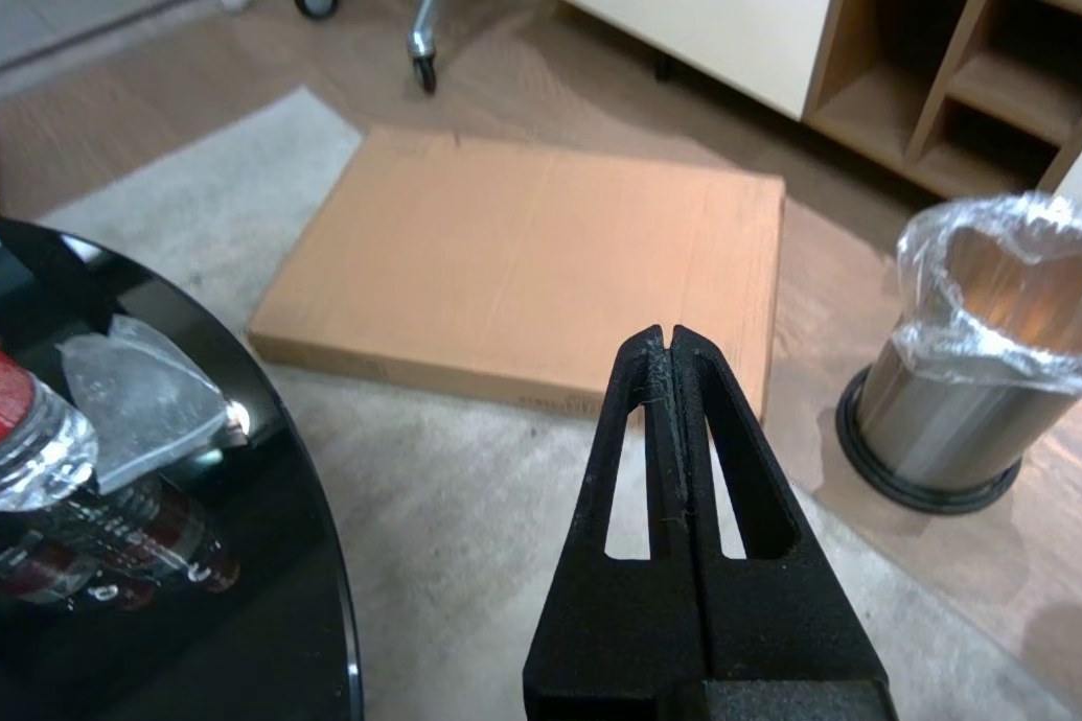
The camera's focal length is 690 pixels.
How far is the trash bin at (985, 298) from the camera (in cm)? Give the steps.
Physical span ≈ 24.3 cm
Edge pixels: (930, 209), (1059, 417)
Apparent span = √((1059 − 930)² + (417 − 209)²) = 245 px
Distance from the camera = focal length × physical span / apparent span = 690 × 24.3 / 245 = 68.4 cm
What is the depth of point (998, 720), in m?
0.711
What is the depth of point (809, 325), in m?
1.023
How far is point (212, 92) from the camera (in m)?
1.416
